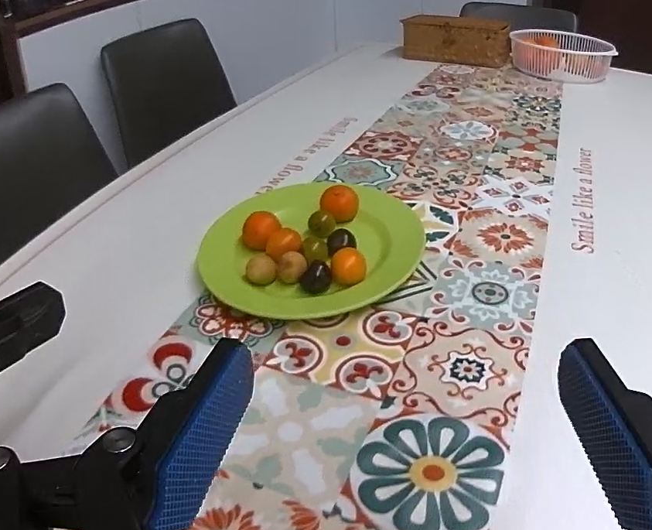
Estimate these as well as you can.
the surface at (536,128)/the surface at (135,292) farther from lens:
the surface at (536,128)
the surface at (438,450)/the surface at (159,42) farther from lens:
the surface at (159,42)
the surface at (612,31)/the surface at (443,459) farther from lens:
the surface at (612,31)
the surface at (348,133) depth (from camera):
28.1 in
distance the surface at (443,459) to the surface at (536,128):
23.3 in
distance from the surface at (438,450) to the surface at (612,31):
95.5 in
